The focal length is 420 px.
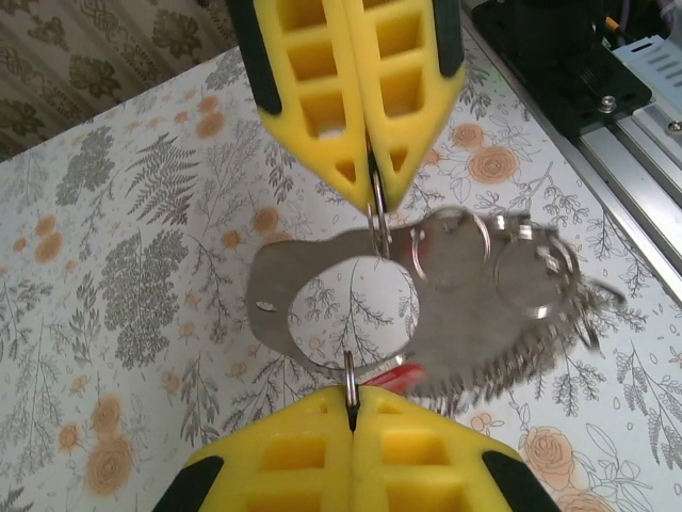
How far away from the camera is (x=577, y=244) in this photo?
0.299m

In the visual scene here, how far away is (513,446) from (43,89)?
2.424ft

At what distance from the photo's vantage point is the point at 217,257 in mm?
398

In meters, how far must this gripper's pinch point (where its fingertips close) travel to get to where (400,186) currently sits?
0.055

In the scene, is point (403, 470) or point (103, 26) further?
point (103, 26)

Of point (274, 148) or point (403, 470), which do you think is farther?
point (274, 148)

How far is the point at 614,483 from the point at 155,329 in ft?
1.198

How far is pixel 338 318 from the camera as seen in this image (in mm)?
331

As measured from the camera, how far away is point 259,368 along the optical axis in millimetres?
331

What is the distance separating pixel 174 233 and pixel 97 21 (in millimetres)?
344

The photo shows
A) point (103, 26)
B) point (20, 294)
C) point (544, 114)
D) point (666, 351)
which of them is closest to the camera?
point (666, 351)

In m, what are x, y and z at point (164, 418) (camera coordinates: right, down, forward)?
(-0.147, 0.132, 0.336)

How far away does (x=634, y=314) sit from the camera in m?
0.268

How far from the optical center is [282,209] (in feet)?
1.313

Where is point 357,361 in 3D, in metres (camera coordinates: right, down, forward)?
(0.010, 0.078, 0.309)

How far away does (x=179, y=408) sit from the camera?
1.105 ft

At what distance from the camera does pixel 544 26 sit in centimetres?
34.0

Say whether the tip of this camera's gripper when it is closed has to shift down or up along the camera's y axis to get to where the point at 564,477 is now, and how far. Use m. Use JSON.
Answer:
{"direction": "down", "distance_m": 0.094}

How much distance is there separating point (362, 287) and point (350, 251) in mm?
37

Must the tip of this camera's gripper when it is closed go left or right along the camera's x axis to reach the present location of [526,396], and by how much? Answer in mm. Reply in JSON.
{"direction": "right", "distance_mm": 115}

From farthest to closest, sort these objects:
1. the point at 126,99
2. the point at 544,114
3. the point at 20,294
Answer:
the point at 126,99 → the point at 20,294 → the point at 544,114

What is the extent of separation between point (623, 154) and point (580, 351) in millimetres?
165

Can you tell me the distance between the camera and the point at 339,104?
10.4 centimetres

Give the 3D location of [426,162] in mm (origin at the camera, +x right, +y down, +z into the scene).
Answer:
(74, -85, 374)

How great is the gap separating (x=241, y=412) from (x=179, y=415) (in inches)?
2.22

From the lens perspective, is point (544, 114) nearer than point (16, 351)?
Yes

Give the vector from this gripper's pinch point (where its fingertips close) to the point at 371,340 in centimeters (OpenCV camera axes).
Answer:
(1.8, 2.9, 22.0)
